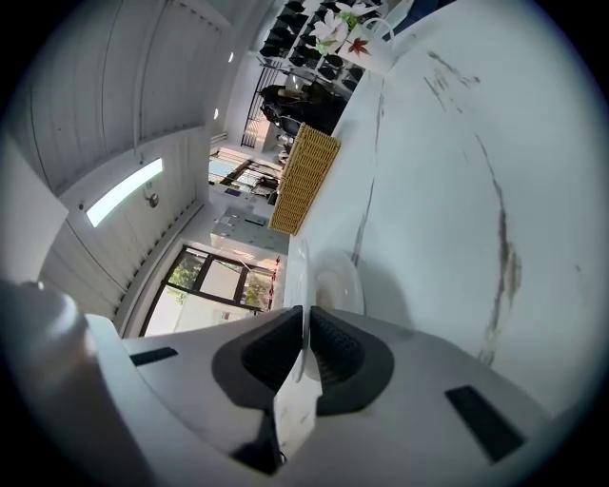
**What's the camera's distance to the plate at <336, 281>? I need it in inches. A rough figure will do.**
6 inches

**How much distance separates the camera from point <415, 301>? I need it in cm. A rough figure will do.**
7 centimetres

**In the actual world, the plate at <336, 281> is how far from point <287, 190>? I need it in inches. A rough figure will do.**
11 inches

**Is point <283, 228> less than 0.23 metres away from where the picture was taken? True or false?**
false

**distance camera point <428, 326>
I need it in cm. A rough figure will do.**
6 centimetres

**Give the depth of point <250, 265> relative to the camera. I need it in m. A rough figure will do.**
2.99 metres

